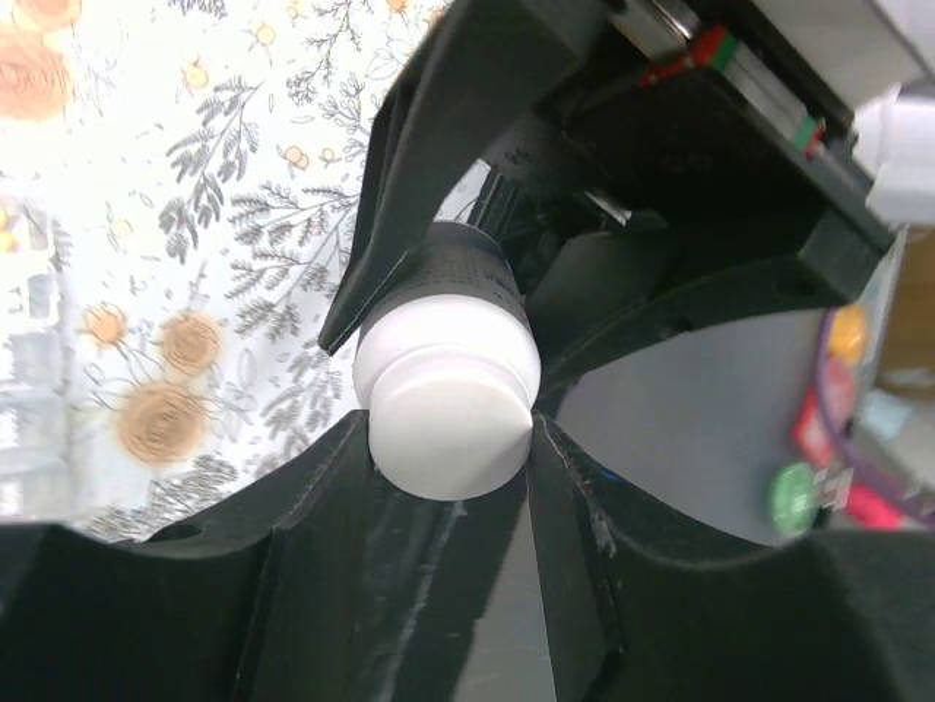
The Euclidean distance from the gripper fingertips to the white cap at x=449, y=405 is 2 centimeters.
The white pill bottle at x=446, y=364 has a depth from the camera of 13 centimeters.
